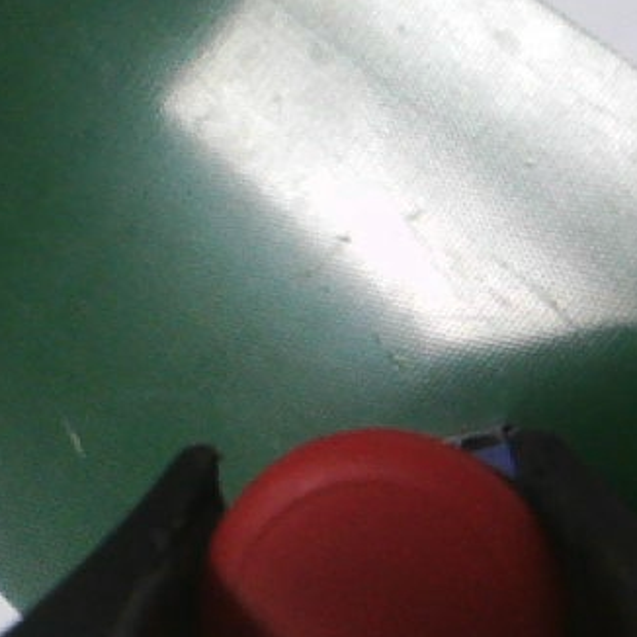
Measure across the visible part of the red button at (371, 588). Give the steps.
Real size ≈ 3.4 cm
Endpoints: (206, 588), (559, 588)
Apparent size = 559 − 206 = 353 px
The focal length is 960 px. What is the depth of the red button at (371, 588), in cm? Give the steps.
Distance from the camera = focal length × real size ÷ apparent size = 960 × 3.4 ÷ 353 = 9.2 cm
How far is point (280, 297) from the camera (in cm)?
17.9
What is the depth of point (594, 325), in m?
0.168
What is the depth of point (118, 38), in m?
0.192
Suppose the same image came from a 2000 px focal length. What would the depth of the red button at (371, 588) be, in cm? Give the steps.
Distance from the camera = focal length × real size ÷ apparent size = 2000 × 3.4 ÷ 353 = 19.3 cm
